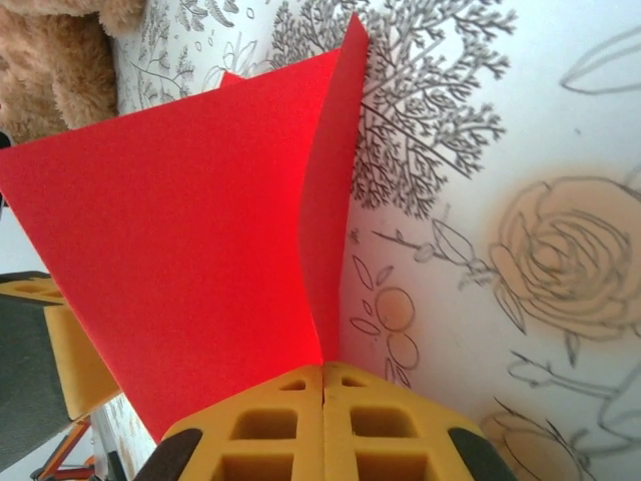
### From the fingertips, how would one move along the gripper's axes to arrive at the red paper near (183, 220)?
Looks like 0.035 metres left, 0.033 metres up and 0.021 metres forward.

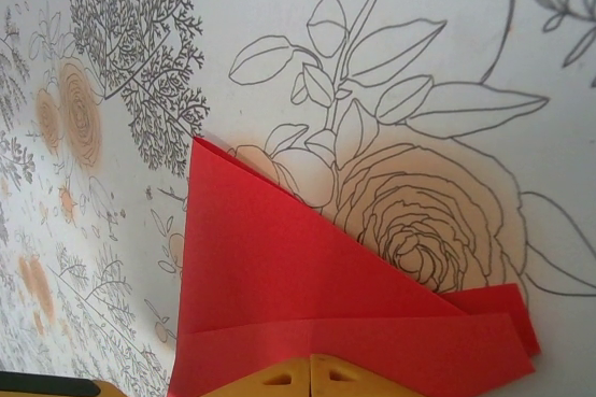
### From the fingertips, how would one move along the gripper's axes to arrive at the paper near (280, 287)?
Looks like 0.007 metres left, 0.017 metres up and 0.010 metres forward.

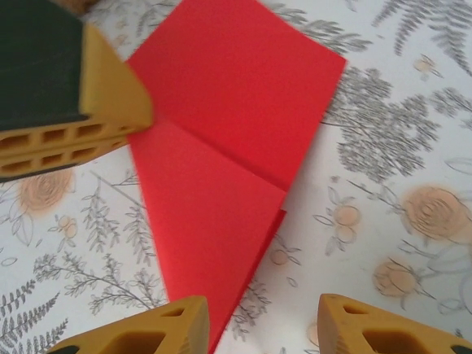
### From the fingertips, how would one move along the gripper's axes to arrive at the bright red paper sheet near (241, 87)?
Looks like 0.011 metres left, 0.048 metres up and 0.108 metres forward.

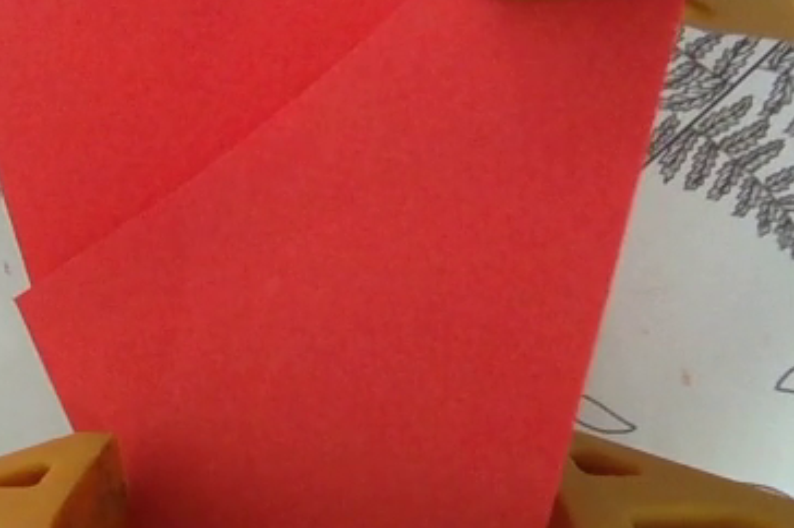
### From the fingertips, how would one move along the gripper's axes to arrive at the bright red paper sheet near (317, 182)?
Looks like 0.001 metres right, 0.032 metres up and 0.006 metres forward.

